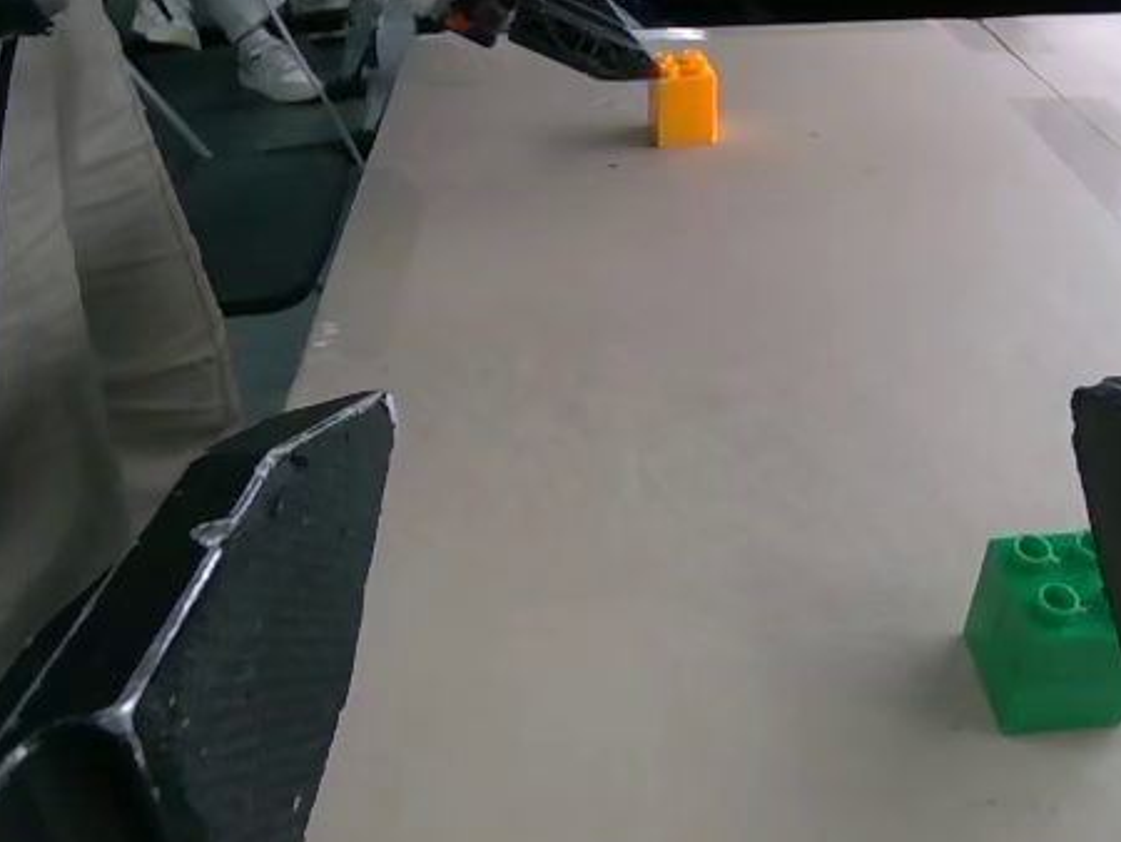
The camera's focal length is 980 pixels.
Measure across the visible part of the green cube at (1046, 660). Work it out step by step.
Actual size: about 4.7 cm
Edge pixels: (1014, 536), (1065, 731)
Apparent size = sqrt((1065 - 1014)^2 + (731 - 536)^2) = 202 px
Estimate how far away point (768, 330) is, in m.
0.36
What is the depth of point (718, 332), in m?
0.36
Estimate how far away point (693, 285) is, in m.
0.39
